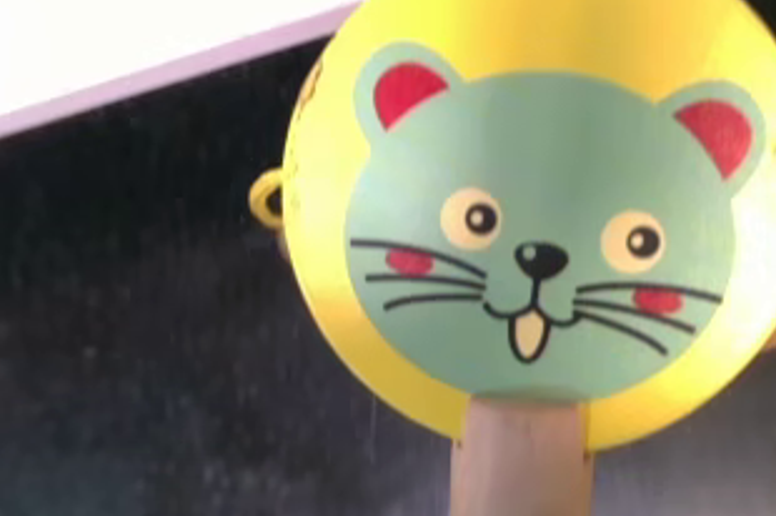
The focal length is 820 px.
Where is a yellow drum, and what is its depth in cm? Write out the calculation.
Pixel: (541, 189)
Opposite edges: (329, 337), (775, 40)
Span in pixels = √((775 - 329)² + (337 - 40)²) = 536 px
Physical span ≈ 5.1 cm
Depth = focal length × physical span / span in pixels = 820 × 5.1 / 536 = 7.8 cm
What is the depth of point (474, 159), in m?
0.08
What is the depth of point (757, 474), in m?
0.23
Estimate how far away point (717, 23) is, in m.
0.07
